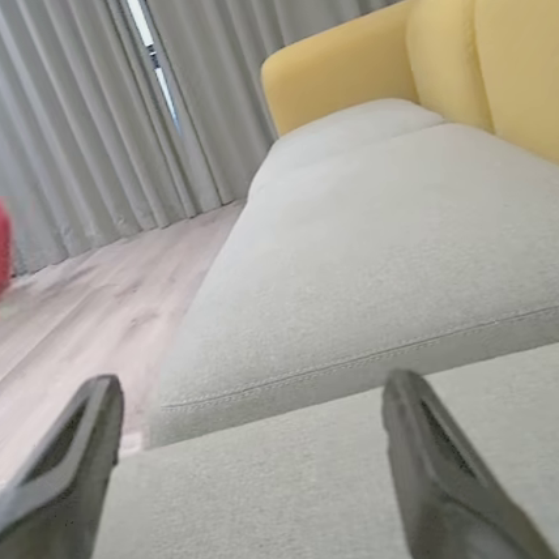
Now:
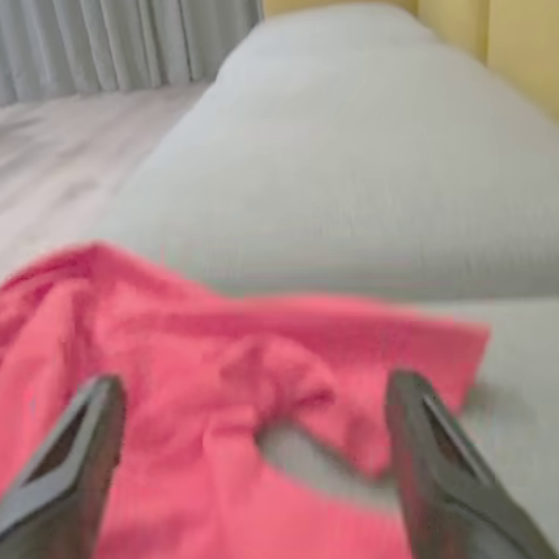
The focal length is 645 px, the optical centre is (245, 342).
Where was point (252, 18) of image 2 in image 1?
[267, 139]
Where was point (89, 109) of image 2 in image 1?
[135, 249]
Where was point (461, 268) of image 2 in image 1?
[513, 320]
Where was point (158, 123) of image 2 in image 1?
[203, 247]
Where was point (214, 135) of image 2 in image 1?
[260, 249]
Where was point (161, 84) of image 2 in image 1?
[195, 213]
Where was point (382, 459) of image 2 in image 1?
hidden
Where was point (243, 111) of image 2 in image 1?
[281, 223]
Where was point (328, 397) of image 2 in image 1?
hidden
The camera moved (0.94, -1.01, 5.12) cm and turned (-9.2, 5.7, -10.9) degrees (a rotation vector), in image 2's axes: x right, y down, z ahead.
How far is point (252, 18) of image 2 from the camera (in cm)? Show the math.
Same point in image 1: (267, 139)
Lens distortion: small
With the camera's turn undone = (267, 139) rotated by (9.2, -5.7, 10.9) degrees = (253, 21)
Shift in y = 21 - 18 = 3 px, too small to triangulate
Estimated depth ~ 328.2 cm
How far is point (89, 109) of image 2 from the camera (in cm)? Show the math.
Same point in image 1: (135, 249)
Lens distortion: small
With the camera's turn undone = (135, 249) rotated by (9.2, -5.7, 10.9) degrees = (93, 110)
Shift in x = 93 - 89 = 4 px, too small to triangulate
Estimated depth ~ 313.6 cm
